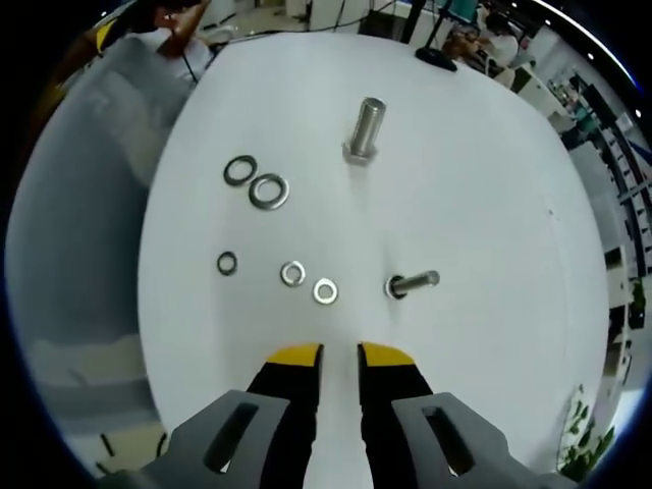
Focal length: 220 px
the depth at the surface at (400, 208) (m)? 0.183 m
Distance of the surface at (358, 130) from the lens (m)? 0.161 m
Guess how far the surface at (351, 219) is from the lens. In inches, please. 6.8 in
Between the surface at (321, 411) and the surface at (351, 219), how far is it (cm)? 15.5 cm
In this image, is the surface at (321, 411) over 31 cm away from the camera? nope
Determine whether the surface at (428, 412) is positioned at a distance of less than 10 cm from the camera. yep
